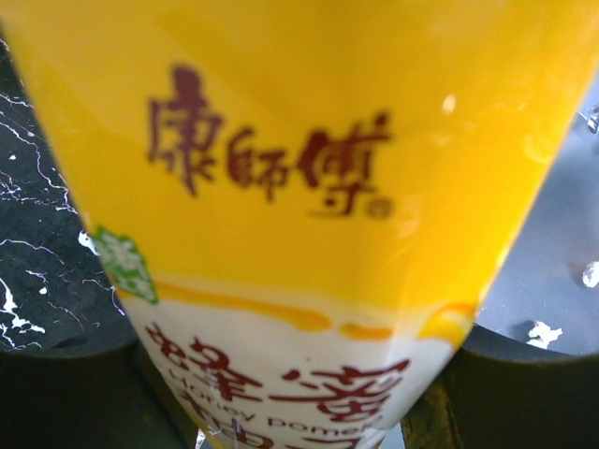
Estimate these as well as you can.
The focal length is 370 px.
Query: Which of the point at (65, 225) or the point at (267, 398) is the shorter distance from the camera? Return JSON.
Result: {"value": "point at (267, 398)"}
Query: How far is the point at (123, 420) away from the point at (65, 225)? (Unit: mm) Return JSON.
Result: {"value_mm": 330}
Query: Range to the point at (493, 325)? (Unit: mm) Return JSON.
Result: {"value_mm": 488}
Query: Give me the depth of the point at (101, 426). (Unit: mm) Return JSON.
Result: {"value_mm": 63}
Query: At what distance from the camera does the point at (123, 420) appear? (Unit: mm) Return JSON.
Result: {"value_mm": 67}
